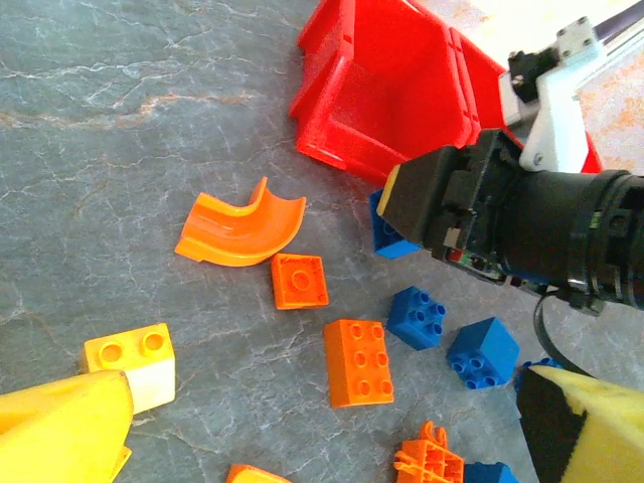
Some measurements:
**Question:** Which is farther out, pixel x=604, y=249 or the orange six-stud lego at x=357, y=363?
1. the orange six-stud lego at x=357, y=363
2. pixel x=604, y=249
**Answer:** 1.

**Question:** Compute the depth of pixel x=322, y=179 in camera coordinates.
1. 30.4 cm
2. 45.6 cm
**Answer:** 1.

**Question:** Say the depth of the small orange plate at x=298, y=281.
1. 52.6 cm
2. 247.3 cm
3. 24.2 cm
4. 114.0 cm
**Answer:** 3.

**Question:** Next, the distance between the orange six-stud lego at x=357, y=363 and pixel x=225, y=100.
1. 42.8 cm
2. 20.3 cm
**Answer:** 2.

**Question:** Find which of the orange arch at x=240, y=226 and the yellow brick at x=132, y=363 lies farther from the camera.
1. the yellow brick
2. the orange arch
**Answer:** 2.

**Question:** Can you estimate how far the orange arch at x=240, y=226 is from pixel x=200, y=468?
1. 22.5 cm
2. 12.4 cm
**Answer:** 2.

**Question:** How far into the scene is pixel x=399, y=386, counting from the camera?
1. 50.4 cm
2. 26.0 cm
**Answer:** 2.

